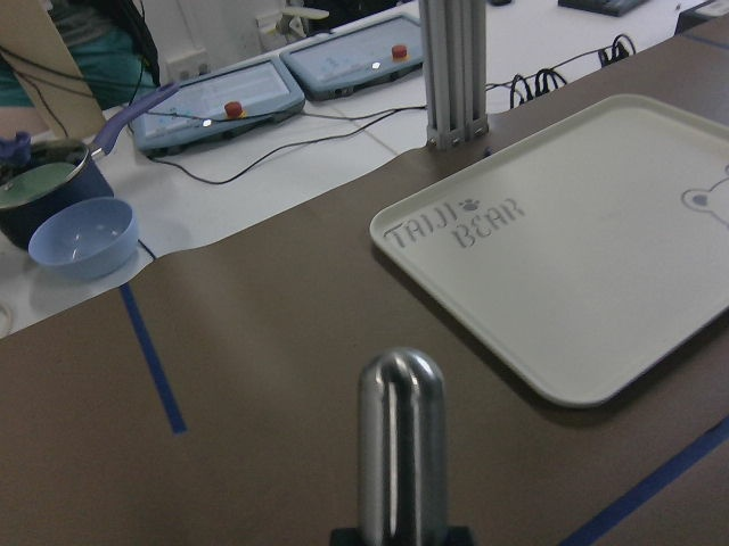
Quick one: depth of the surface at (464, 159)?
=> Around 0.52 meters.
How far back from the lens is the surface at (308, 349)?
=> About 0.39 meters.
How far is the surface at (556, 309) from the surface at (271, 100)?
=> I'd say 0.64 meters.
